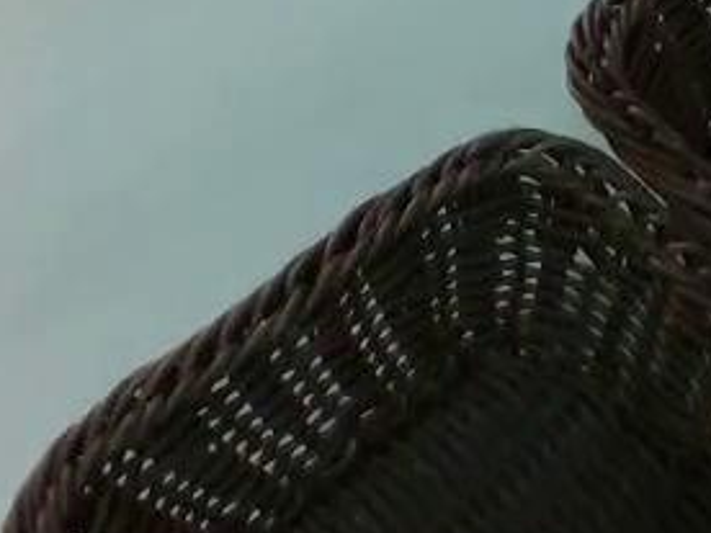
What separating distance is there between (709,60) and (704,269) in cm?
9.0

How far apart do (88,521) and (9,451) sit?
7.7 cm

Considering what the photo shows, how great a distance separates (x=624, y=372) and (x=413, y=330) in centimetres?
6.1

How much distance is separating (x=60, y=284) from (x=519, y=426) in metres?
0.151

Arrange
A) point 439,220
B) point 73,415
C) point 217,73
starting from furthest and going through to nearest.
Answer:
point 217,73 > point 73,415 > point 439,220

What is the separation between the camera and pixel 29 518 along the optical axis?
0.391m

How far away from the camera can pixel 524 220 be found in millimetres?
434

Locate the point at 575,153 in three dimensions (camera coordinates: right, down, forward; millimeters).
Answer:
(60, -31, 427)

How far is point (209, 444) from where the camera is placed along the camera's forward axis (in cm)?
41.7

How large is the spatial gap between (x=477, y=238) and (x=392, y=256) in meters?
0.027

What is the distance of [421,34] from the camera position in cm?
52.8

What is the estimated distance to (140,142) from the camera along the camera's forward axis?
517mm

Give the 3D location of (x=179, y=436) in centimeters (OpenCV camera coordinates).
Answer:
(-4.5, 4.3, 41.0)

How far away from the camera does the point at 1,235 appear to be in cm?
50.4

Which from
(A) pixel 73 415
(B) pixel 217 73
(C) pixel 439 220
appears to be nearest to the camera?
(C) pixel 439 220

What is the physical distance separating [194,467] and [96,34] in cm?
18.5

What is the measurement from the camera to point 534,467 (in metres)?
0.435

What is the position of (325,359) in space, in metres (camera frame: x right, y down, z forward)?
(-0.008, 0.025, 0.427)

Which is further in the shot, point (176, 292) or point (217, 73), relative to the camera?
point (217, 73)

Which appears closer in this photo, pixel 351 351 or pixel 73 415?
pixel 351 351

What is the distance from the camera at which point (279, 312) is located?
16.15 inches

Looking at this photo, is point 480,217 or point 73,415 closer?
point 480,217

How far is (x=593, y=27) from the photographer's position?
0.436 metres
